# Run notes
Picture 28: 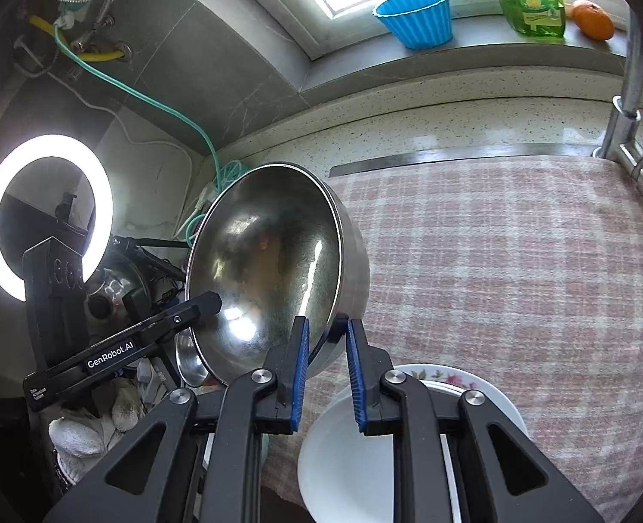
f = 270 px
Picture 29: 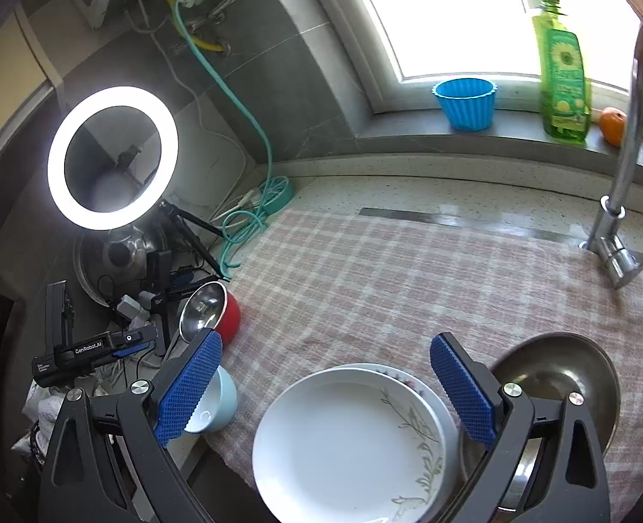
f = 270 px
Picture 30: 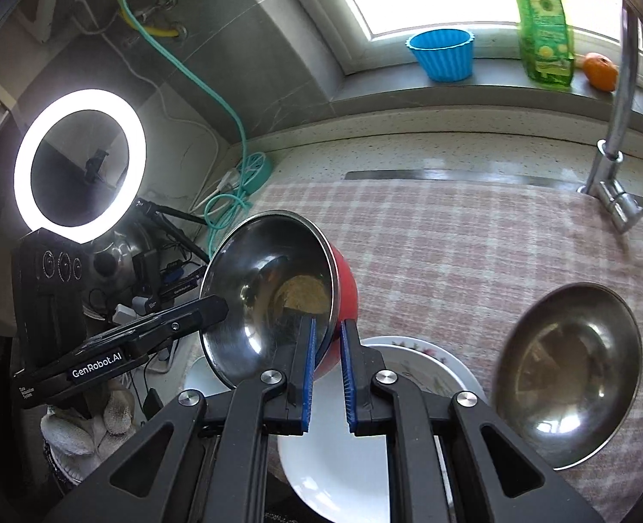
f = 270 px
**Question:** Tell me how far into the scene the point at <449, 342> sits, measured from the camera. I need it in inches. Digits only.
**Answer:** 9

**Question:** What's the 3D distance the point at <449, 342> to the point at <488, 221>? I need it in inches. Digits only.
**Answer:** 6

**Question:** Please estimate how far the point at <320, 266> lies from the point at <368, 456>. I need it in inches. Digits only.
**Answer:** 8

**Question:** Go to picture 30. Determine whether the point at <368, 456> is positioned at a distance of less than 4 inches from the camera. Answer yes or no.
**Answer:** No

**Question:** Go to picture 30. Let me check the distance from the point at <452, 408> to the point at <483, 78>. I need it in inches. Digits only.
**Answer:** 18

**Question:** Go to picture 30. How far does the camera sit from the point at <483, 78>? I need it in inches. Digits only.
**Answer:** 11

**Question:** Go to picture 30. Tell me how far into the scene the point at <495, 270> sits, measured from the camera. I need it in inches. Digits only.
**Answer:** 9

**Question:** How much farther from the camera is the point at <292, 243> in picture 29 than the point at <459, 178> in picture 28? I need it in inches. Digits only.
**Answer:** 9

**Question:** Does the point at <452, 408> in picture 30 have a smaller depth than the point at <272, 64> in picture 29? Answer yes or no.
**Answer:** Yes

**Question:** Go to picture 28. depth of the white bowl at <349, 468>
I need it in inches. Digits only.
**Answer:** 7

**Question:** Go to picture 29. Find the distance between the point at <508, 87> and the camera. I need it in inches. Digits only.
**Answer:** 12

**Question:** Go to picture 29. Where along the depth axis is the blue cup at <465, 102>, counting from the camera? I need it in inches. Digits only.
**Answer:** 12

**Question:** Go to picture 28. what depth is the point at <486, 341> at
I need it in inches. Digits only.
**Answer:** 7

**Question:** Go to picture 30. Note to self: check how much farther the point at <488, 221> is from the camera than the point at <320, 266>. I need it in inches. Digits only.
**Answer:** 3

